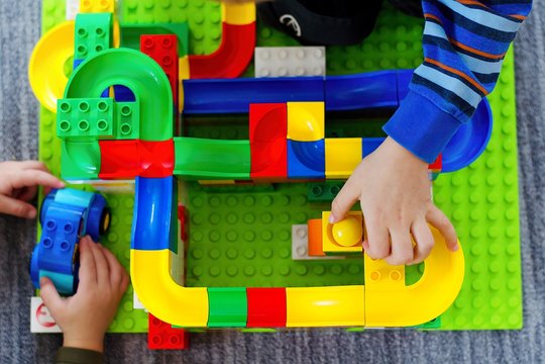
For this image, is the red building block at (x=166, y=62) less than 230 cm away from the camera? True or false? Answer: true
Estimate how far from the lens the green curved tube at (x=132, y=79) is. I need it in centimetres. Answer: Depth: 88.3 cm.
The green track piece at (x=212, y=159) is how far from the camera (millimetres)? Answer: Around 887 mm.
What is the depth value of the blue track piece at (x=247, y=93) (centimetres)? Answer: Depth: 95.6 cm.
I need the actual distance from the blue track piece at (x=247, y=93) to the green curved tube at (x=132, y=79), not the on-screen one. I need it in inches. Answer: Best guess: 4.7 in.
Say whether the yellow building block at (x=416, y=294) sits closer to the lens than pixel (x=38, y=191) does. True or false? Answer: true
